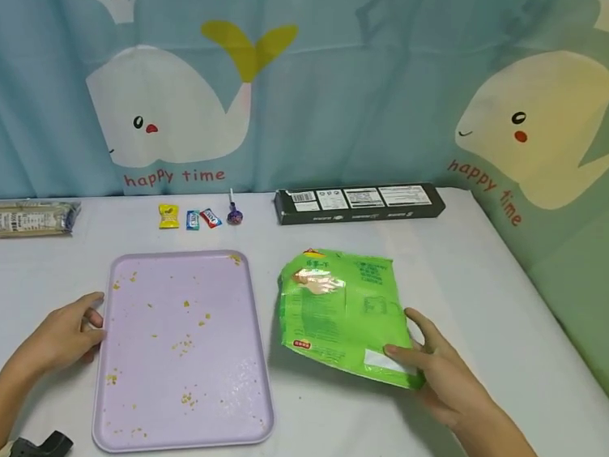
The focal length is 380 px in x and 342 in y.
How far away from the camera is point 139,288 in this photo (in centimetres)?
53.6

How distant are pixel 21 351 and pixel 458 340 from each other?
21.76 inches

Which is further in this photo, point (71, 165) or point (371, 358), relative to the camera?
point (71, 165)

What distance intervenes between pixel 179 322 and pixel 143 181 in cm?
29.1

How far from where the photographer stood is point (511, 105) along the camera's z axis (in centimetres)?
71.2

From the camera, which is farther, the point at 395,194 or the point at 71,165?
the point at 395,194

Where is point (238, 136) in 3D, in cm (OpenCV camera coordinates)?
(-10.6, -16.3, 62.0)

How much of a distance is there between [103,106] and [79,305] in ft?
0.990

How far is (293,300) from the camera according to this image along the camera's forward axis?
53.3 cm

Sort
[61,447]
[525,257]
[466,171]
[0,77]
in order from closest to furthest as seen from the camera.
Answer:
[61,447] → [0,77] → [525,257] → [466,171]

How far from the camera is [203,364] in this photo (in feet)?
1.582

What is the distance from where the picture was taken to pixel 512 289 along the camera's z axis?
0.669 m

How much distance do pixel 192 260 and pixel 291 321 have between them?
203 mm

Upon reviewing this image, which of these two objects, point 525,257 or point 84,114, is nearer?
point 84,114

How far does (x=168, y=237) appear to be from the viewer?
0.619 metres

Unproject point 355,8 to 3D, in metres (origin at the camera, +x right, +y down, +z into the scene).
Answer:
(0.056, -0.294, 0.512)

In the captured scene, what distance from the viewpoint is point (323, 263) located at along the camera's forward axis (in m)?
0.585

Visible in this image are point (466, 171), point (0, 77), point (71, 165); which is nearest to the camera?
point (0, 77)

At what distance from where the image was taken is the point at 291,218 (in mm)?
669

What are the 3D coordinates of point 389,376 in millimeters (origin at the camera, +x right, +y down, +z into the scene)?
(97, 195, 482)

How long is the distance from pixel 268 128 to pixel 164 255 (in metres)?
0.278

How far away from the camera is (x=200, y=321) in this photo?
1.708 ft

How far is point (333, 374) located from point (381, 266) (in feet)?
0.663
